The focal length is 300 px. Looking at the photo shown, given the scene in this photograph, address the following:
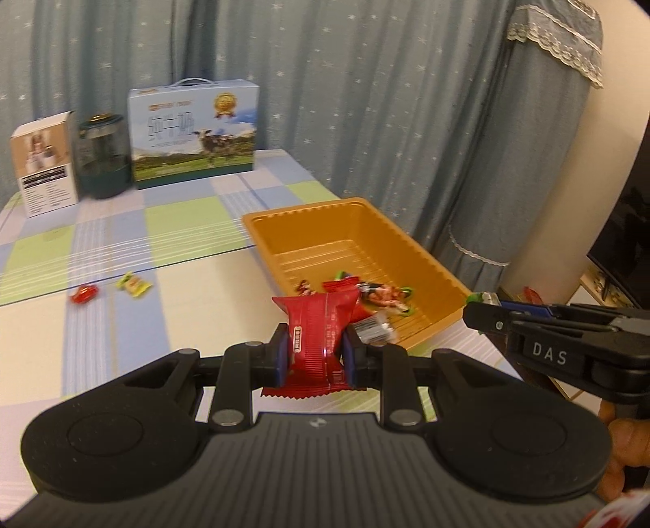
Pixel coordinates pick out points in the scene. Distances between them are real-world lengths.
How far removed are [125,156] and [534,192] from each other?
4.654 feet

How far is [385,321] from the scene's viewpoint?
0.356m

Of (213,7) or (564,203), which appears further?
(564,203)

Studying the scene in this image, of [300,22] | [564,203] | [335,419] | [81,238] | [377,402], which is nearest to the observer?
[335,419]

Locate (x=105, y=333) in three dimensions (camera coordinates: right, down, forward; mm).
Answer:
(-258, 94, 295)

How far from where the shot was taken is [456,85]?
939 mm

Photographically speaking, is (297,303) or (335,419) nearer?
(335,419)

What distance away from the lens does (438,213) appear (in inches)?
56.37

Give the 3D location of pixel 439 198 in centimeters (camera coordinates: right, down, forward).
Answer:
(60.4, -28.9, 139.4)

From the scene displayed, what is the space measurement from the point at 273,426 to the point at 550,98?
1.333m

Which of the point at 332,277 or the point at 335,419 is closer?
the point at 335,419

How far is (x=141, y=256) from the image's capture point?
408 millimetres

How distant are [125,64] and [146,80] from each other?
0.349 ft

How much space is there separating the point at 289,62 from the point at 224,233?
22.40 inches

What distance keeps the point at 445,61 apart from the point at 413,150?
0.401 metres

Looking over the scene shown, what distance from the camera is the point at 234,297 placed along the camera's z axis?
382mm

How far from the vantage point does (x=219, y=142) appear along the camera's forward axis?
597 mm

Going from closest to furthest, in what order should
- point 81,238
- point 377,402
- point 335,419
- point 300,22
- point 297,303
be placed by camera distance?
point 335,419
point 297,303
point 377,402
point 81,238
point 300,22

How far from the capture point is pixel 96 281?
0.351 meters

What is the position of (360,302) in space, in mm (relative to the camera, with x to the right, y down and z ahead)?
(58, 61, 401)

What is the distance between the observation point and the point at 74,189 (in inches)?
18.42

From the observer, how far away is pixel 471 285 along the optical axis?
1.355m

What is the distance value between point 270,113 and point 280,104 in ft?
0.125
